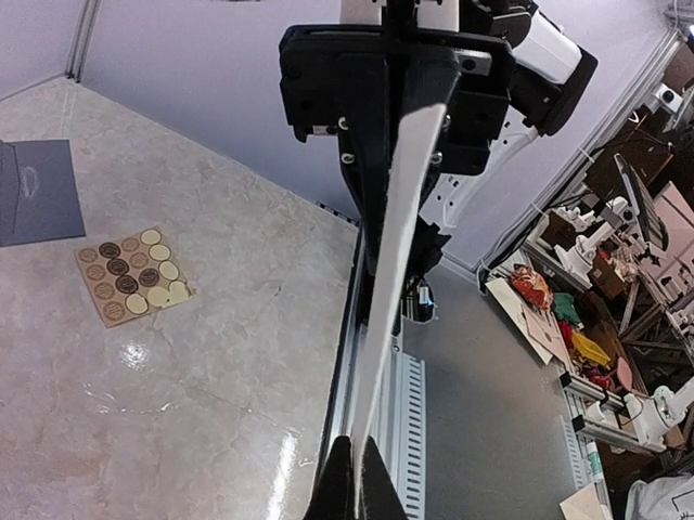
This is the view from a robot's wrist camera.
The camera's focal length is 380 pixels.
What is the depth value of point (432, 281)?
71.2 centimetres

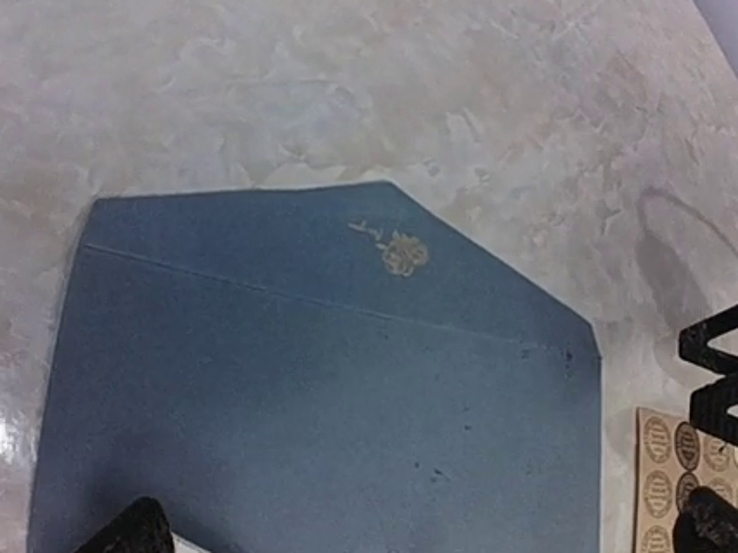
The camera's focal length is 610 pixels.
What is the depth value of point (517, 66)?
31.7 centimetres

